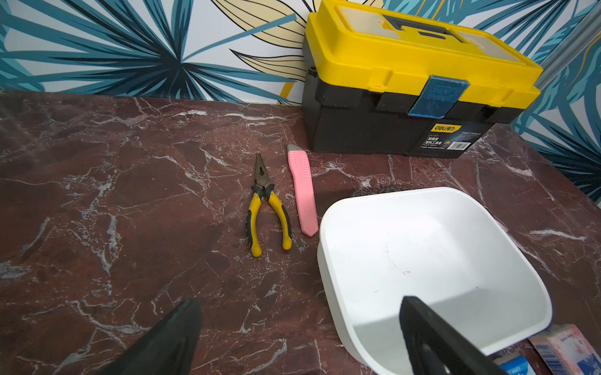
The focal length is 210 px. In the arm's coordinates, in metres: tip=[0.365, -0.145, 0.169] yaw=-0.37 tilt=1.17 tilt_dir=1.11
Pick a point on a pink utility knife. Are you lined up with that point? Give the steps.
Pink utility knife: pixel (297, 155)
Where the gripper would land if lowered straight down: (267, 343)
Error right in the image: about 0.025 m
Error up in the image: about 0.242 m
Image right, in the arm's axes = (cos(yaw), sin(yaw)) = (cos(-0.37), sin(-0.37)) = (0.932, -0.362)
Image up, in the arm's axes = (-sin(yaw), cos(yaw)) = (0.362, 0.932)
Move = error right * image right + error up * image up = 0.025 * (0.932, -0.362) + 0.242 * (0.362, 0.932) = (0.111, 0.216) m
Goal = tip + move = (0.365, -0.145) + (0.111, 0.216) = (0.476, 0.071) m
Length of the move = sqrt(0.111^2 + 0.216^2) = 0.243 m
Lined up (within 0.02 m)? 0.243 >= 0.02, so no
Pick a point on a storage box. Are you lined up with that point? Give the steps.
Storage box: pixel (412, 83)
Where the gripper would land if lowered straight down: (267, 343)
Error right in the image: about 0.155 m
Error up in the image: about 0.259 m
Image right, in the arm's axes = (cos(yaw), sin(yaw)) = (cos(-0.37), sin(-0.37)) = (0.932, -0.362)
Image up, in the arm's axes = (-sin(yaw), cos(yaw)) = (0.362, 0.932)
Move = error right * image right + error up * image up = 0.155 * (0.932, -0.362) + 0.259 * (0.362, 0.932) = (0.238, 0.185) m
Goal = tip + move = (0.365, -0.145) + (0.238, 0.185) = (0.603, 0.040) m
Length of the move = sqrt(0.238^2 + 0.185^2) = 0.301 m
Lined up (within 0.02 m)? 0.301 >= 0.02, so no
